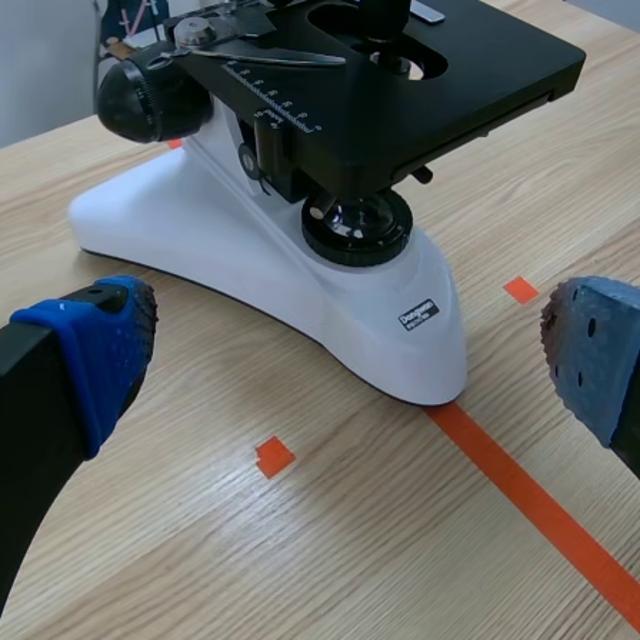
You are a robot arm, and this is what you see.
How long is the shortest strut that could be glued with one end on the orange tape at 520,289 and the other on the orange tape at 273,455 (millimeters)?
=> 197 mm.
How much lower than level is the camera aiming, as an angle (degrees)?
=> 53 degrees.
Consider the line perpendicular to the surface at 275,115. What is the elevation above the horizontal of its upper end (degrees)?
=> 82 degrees.
